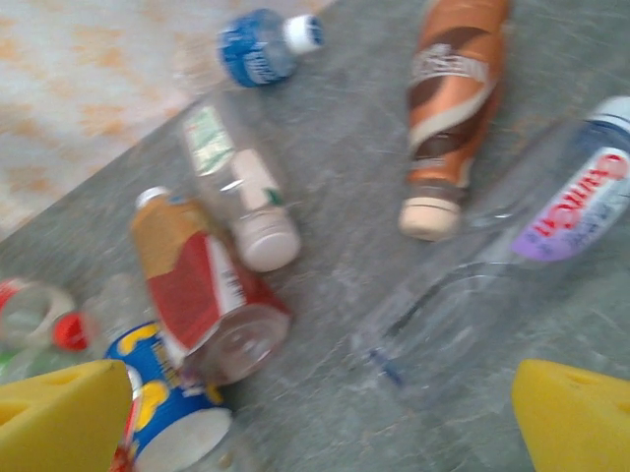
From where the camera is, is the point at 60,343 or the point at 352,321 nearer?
the point at 352,321

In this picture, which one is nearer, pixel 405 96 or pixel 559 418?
pixel 559 418

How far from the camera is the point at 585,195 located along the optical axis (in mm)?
164

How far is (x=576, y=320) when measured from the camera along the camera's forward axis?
189 millimetres

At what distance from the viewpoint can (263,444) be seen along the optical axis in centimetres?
23.8

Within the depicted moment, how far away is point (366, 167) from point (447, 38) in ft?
0.332

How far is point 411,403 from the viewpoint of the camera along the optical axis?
0.685ft

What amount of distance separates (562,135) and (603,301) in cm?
8.4

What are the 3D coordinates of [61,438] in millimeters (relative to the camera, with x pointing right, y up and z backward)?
(-47, -38, -70)

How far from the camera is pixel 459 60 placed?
219 mm

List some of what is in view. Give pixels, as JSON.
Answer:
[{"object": "clear bottle", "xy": [473, 286]}]

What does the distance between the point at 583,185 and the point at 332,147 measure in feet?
0.628

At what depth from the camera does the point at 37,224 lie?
517 mm

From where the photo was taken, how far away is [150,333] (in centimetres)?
25.3

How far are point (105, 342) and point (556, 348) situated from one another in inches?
10.69

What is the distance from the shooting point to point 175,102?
46.8 centimetres

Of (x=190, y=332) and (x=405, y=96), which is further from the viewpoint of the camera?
(x=405, y=96)

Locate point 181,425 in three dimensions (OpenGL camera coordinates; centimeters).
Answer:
(-7.6, -10.6, -21.1)
